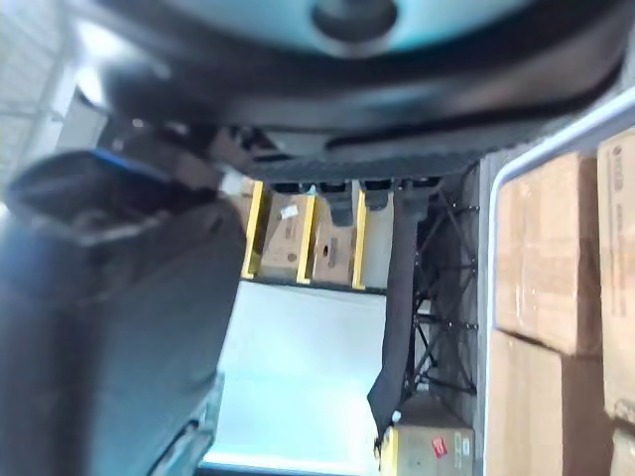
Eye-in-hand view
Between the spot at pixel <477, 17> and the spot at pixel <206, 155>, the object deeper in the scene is the spot at pixel <206, 155>.
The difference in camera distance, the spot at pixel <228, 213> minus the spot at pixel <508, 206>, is -36.6 centimeters.
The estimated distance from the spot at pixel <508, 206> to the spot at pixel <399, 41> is 47.1 centimeters.
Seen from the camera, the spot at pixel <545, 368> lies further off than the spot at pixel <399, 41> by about 29.3 centimeters.
